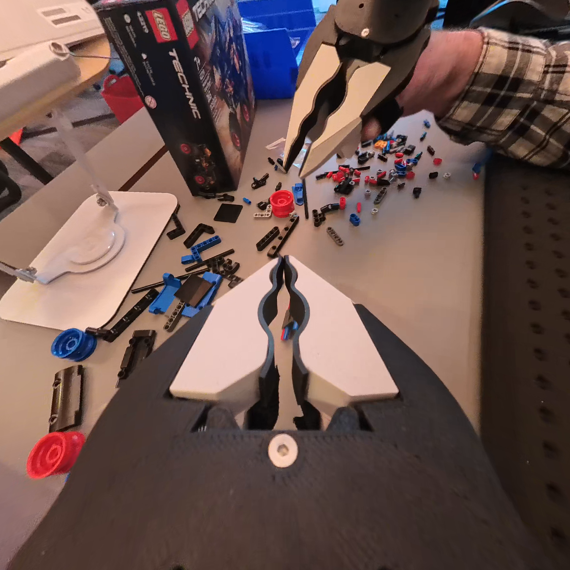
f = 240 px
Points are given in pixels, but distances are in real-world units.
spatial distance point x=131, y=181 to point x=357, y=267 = 39.8 centimetres
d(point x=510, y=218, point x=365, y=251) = 14.8 centimetres
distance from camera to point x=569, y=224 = 23.7 centimetres
